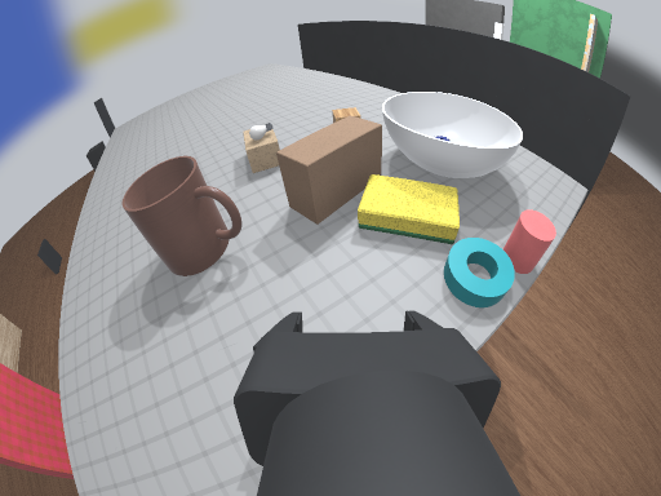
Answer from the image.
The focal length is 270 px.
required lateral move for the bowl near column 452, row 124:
Right.
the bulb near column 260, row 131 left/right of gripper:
Left.
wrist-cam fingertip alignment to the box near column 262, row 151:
11.4 cm to the left, then 14.6 cm up.
